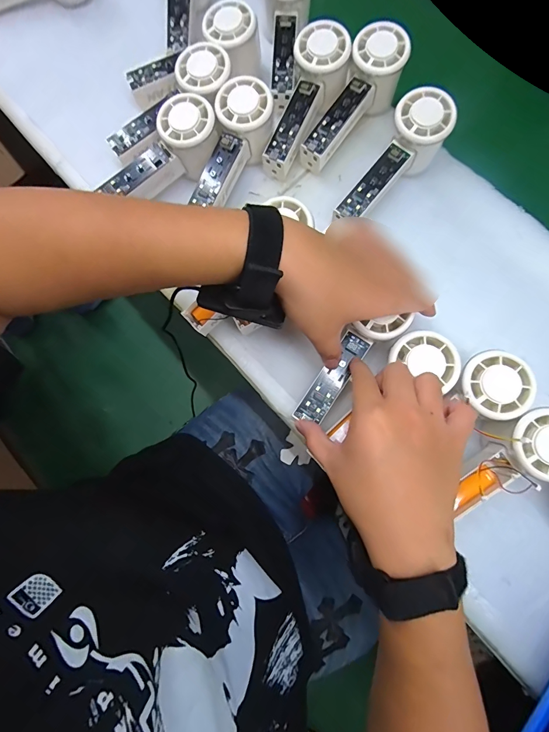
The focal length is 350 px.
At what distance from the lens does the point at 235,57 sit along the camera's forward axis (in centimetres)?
38.5

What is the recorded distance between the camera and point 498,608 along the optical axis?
31.2 cm

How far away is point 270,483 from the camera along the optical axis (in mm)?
482

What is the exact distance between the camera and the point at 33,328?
107.2 centimetres

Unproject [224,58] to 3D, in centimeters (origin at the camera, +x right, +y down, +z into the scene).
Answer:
(-5.0, -31.2, 35.8)

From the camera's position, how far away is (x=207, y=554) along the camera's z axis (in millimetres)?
325

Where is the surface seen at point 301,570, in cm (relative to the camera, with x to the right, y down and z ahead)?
(3.6, 26.8, 46.4)

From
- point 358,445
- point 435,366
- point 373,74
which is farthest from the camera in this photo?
point 373,74

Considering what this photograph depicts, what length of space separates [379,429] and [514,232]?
0.323 metres

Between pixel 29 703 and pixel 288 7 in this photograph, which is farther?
pixel 288 7

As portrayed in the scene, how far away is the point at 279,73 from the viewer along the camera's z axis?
0.391 m

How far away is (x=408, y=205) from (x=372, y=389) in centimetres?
24.8

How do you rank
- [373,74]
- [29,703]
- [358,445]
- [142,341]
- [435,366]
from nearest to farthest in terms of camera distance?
[29,703]
[358,445]
[435,366]
[373,74]
[142,341]

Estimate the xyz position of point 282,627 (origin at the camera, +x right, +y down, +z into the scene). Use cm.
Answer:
(0.8, 25.9, 35.1)

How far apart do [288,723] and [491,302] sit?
0.427 metres

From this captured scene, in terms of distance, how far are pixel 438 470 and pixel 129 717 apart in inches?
8.46

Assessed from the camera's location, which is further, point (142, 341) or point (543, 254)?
point (142, 341)

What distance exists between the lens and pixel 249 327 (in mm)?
343

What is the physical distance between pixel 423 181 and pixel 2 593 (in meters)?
0.498

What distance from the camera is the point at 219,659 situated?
0.276 meters

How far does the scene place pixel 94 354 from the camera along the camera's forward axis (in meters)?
1.046

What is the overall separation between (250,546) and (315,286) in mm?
341

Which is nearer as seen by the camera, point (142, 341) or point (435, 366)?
point (435, 366)
